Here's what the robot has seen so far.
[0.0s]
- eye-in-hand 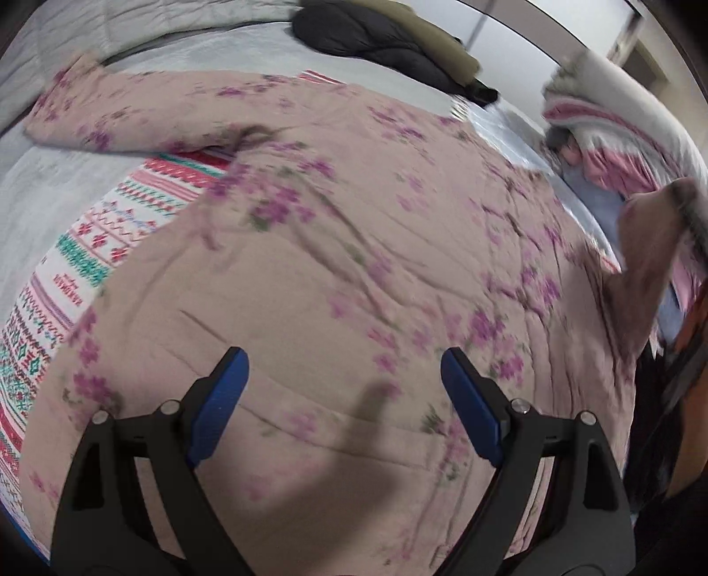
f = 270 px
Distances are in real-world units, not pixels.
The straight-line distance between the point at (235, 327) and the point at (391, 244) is 113 millimeters.
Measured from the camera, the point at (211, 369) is 110 millimeters away.
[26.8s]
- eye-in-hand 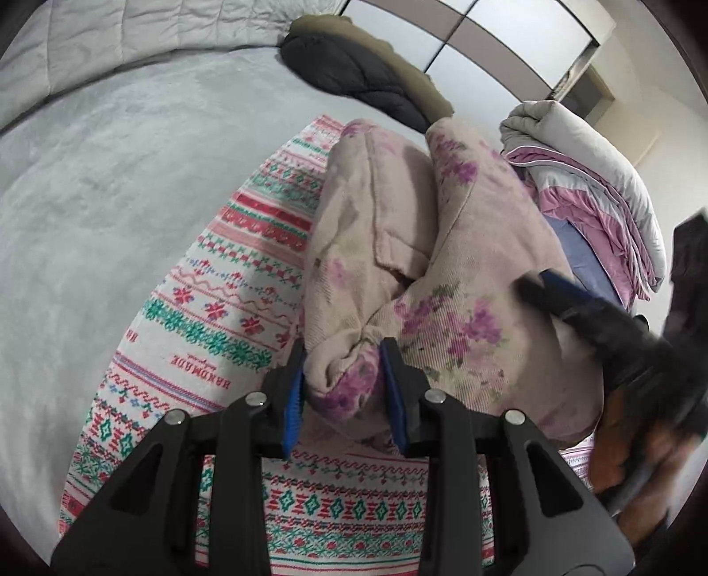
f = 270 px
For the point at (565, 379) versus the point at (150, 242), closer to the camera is the point at (565, 379).
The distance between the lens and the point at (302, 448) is 150 millimeters.
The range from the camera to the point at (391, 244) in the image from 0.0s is 181 millimeters.
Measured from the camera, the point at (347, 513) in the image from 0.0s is 93 millimeters away.
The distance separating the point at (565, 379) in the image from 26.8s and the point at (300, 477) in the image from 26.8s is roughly 171 millimeters.
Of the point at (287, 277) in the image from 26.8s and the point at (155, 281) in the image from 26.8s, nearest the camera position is the point at (155, 281) in the image from 26.8s.
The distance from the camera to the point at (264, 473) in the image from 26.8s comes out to 130 millimeters.
